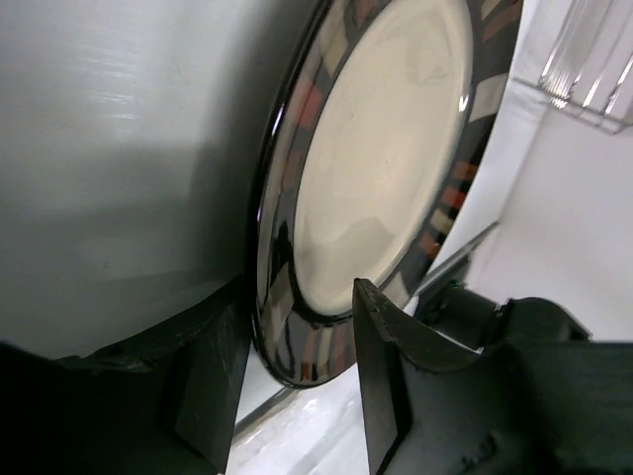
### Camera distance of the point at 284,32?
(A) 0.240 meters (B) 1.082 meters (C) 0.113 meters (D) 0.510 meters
(C)

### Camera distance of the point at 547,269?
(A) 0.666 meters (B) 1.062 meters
(A)

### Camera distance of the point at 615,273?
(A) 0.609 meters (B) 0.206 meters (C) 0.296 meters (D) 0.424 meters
(A)

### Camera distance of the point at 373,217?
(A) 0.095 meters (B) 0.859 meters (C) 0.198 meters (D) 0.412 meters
(C)

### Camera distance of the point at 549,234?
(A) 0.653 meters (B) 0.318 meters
(A)

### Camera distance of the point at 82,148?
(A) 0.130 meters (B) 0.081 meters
(B)

